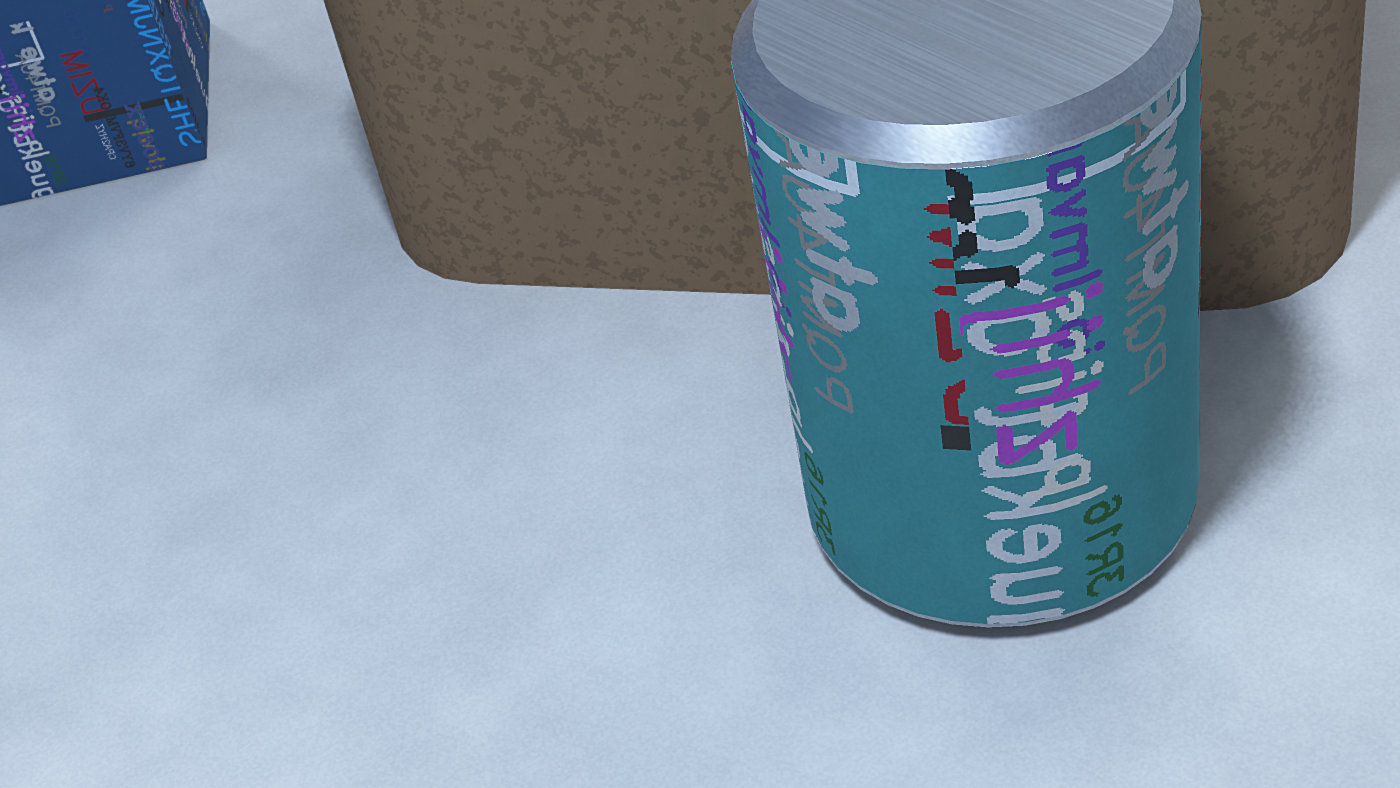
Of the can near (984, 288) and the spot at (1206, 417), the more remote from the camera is the spot at (1206, 417).
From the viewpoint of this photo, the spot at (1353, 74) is 40.5 cm away.
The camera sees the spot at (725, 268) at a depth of 45.3 cm.
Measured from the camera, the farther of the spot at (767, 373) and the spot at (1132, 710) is the spot at (767, 373).
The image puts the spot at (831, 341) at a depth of 33.9 cm.
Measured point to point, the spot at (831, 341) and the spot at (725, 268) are 11.6 cm apart.
